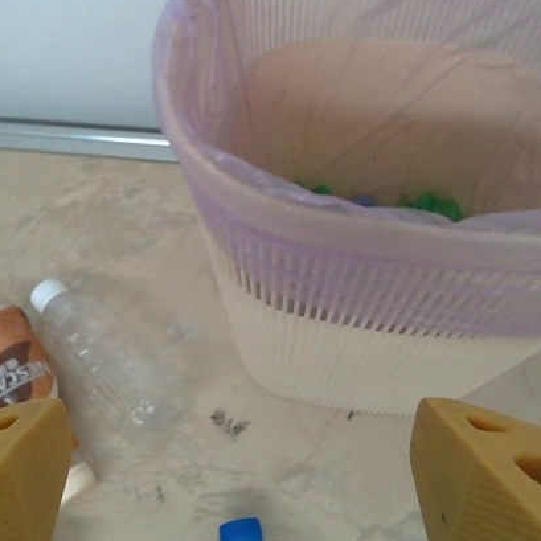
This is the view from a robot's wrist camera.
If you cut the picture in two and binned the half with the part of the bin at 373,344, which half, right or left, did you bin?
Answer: Right.
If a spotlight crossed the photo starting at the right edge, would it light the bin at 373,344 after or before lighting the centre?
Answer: Before.
